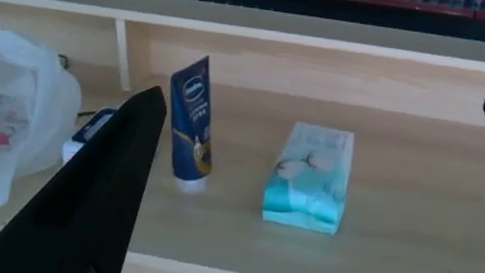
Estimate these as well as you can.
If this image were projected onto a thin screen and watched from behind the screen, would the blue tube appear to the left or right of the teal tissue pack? right
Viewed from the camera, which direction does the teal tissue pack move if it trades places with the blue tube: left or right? left
